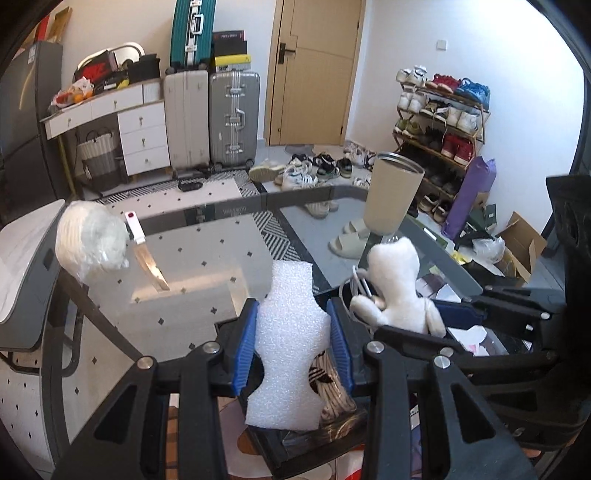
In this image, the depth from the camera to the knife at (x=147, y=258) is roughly 27.9 centimeters.
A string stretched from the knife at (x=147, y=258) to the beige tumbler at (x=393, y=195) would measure 37.7 centimeters.
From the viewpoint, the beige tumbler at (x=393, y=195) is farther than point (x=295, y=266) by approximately 19.4 centimeters.
